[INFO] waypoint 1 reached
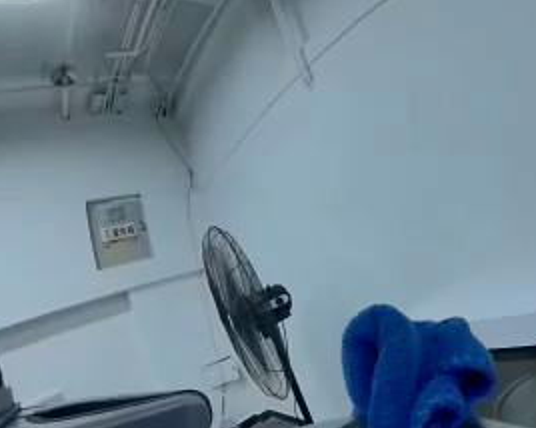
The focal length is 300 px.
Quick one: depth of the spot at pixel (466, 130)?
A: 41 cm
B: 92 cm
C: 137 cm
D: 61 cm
B
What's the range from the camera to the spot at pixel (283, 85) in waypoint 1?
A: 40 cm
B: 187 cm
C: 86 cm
B
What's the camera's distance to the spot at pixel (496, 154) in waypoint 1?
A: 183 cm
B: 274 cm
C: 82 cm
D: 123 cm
C
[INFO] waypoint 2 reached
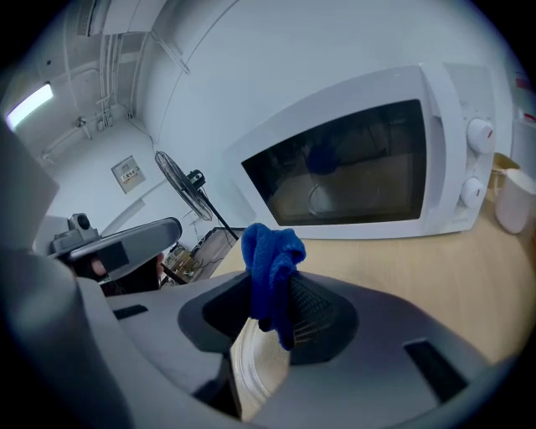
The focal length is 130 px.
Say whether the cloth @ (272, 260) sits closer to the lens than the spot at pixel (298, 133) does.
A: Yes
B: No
A
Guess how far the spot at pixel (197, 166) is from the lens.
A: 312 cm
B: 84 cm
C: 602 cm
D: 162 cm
D
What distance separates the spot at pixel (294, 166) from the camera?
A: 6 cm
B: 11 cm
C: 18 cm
C
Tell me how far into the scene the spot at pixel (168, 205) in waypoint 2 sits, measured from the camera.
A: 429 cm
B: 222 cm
B
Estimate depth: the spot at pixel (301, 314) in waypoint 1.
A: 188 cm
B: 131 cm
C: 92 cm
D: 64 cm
A
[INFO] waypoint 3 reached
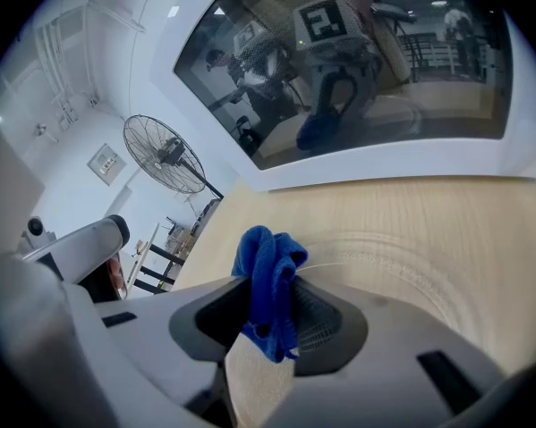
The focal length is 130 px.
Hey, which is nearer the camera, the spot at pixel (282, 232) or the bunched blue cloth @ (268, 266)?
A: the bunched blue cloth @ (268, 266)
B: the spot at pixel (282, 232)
A
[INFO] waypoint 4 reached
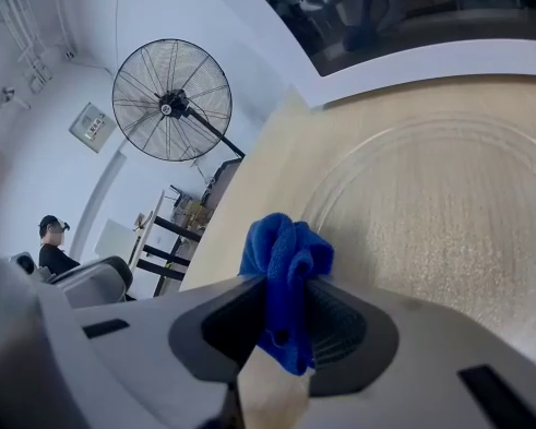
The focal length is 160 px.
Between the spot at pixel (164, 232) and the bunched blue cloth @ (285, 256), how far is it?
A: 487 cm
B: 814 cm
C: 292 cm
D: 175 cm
C
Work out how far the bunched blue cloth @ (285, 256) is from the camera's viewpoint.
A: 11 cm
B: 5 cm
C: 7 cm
A
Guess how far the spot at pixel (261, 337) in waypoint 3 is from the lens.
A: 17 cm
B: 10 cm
B
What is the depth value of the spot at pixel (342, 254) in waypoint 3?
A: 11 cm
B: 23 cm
A
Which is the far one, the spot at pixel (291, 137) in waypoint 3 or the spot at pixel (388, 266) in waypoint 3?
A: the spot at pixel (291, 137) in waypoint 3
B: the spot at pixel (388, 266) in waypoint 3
A
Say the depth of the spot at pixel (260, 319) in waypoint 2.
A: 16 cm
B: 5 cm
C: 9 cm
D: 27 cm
C
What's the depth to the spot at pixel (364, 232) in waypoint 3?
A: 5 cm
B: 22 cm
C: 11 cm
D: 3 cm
C
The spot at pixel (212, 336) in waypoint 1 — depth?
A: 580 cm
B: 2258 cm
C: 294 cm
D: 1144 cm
C
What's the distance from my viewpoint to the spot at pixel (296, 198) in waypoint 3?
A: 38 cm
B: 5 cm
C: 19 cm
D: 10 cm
C
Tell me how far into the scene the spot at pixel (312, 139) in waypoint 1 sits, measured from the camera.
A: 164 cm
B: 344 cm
A
